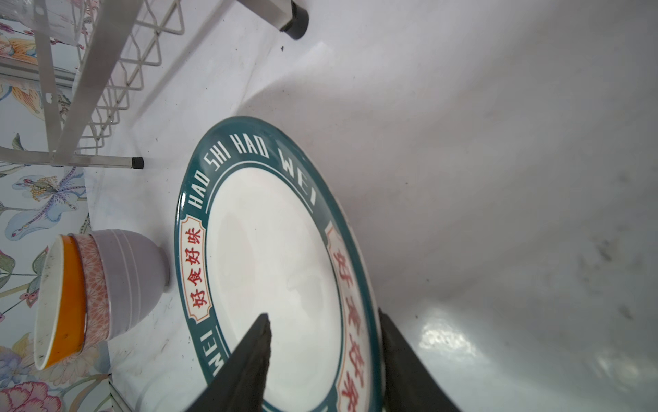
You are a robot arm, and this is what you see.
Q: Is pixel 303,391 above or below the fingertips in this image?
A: below
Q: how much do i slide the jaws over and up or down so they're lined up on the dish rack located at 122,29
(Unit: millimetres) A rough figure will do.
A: left 92mm, up 104mm
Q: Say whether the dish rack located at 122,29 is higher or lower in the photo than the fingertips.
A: higher
